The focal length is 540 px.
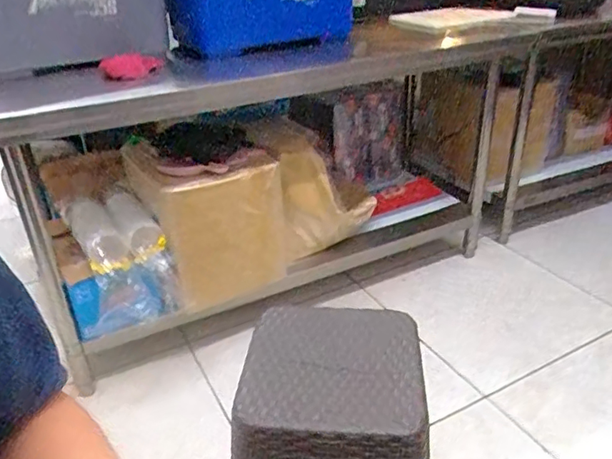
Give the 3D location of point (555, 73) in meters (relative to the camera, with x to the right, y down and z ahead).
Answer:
(0.836, -0.522, 1.834)

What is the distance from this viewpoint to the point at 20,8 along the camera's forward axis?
1.23 meters

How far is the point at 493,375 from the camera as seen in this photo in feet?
4.76

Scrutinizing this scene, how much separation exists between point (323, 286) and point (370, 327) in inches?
37.77

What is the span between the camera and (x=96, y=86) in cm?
128.9

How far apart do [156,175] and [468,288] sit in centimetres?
104.9

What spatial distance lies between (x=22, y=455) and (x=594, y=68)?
2.01m

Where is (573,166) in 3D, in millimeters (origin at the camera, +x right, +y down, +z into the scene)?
(1084, -254, 2214)

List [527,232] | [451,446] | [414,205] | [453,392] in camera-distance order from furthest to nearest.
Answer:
[527,232] → [414,205] → [453,392] → [451,446]

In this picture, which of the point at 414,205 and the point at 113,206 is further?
the point at 414,205

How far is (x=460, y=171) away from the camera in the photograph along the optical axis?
7.007 ft

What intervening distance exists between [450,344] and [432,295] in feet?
0.92

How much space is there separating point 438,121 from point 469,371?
0.98m

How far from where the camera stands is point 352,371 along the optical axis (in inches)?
32.68

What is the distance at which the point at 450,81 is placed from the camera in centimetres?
184.6

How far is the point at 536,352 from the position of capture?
1522 millimetres

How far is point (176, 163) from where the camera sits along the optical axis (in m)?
1.38

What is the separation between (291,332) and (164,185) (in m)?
0.62

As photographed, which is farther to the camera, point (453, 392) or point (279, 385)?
point (453, 392)

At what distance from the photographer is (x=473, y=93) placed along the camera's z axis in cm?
184.8

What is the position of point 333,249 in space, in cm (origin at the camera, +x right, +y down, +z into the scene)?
(9.2, 6.6, 179.5)

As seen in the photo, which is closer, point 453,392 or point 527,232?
point 453,392

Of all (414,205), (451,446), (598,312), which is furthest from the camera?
(414,205)
